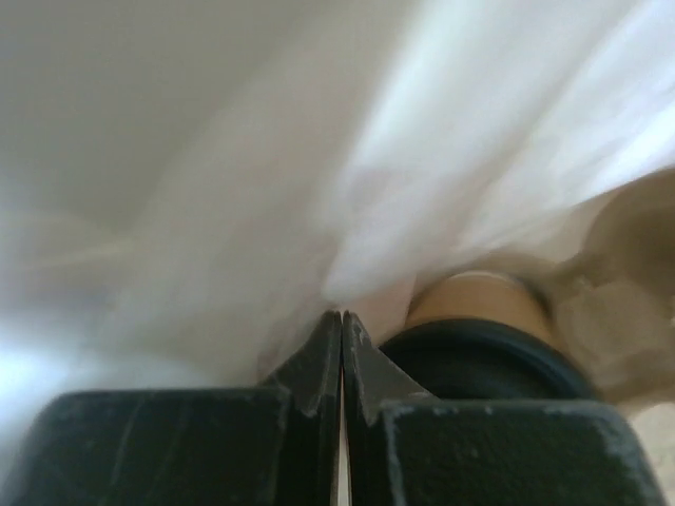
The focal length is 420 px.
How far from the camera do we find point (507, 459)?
1.18 inches

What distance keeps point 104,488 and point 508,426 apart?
3.0 cm

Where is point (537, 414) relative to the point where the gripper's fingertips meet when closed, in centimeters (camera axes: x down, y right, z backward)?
(-0.6, 1.6, 11.7)

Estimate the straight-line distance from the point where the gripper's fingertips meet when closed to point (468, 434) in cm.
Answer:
11.9

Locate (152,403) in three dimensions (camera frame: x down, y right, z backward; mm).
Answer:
(11, -15, -33)

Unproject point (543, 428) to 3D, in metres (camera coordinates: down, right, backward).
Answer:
(0.013, 0.015, -0.031)

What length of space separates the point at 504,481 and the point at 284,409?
17 mm

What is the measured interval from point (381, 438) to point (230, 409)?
12mm

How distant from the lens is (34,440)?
1.24 inches

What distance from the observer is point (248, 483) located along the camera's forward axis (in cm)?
2.9

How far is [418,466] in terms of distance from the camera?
0.030 m

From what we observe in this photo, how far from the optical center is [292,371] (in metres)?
0.084

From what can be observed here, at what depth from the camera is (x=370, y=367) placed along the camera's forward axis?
86mm

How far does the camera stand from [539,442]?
31 mm

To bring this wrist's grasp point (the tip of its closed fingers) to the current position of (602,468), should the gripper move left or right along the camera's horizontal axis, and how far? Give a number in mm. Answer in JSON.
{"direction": "right", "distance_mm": 20}

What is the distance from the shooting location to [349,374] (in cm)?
8.4

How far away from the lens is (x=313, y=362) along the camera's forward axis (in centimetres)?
8.9

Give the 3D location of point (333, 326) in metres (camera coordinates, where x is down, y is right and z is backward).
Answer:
(0.018, -0.003, -0.115)
